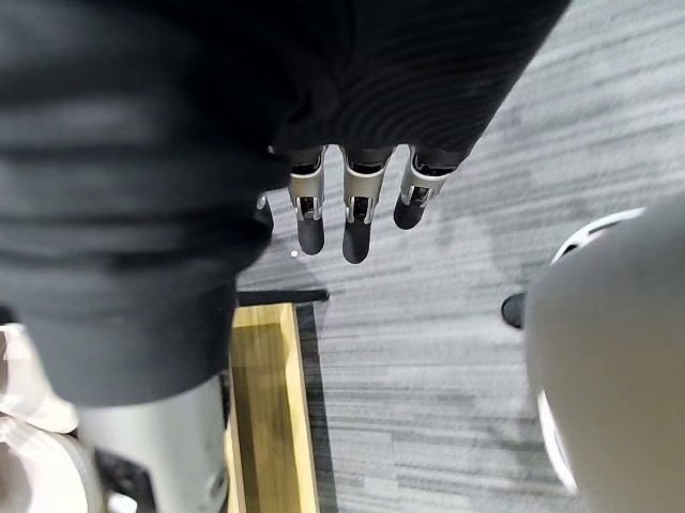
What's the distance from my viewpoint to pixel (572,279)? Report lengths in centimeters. 17.7 centimeters
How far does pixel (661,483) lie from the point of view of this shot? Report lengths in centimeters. 11.8 centimeters
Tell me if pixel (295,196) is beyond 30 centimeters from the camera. No
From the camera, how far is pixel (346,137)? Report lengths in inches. 2.7 inches
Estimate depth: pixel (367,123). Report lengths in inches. 2.4 inches
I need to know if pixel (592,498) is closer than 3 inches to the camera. No
